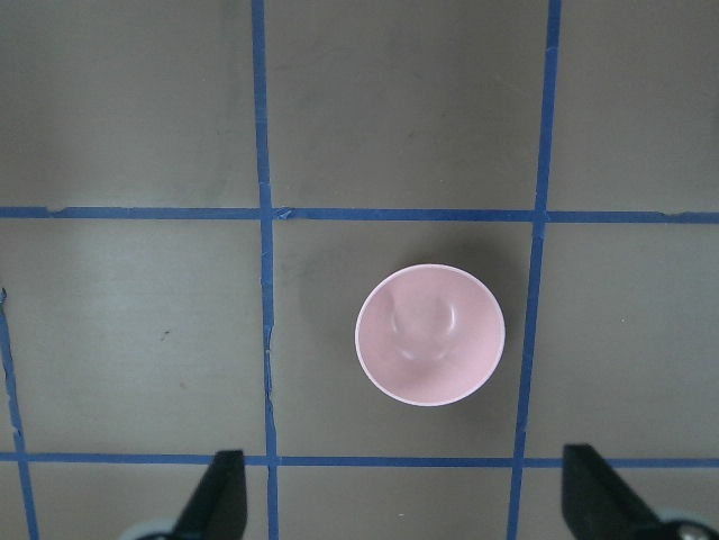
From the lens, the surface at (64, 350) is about 48 cm away.
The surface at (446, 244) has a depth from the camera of 46 cm.
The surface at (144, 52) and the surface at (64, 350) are 27 cm apart.
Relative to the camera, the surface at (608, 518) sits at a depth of 12 cm.
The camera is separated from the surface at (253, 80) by 42 cm.
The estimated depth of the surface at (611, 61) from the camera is 42 cm.
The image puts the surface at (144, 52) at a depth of 42 cm.
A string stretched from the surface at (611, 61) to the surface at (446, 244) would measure 20 cm.
